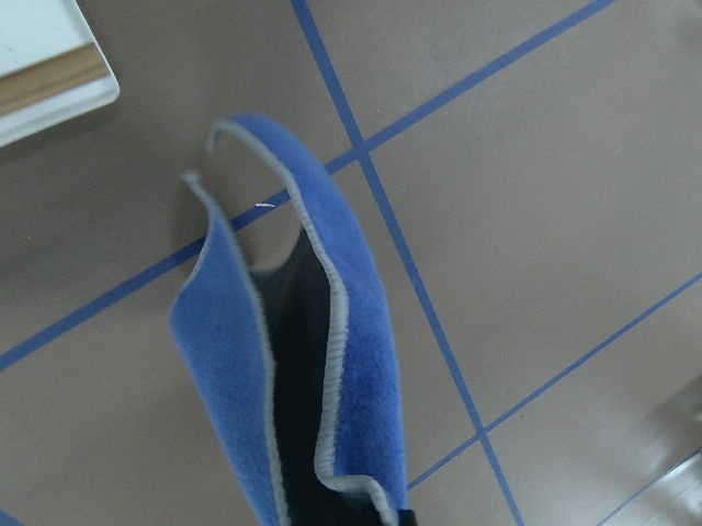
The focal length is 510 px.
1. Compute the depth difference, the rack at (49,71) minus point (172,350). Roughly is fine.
-189mm.
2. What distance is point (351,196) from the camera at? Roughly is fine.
421mm.
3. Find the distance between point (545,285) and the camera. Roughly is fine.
561mm.
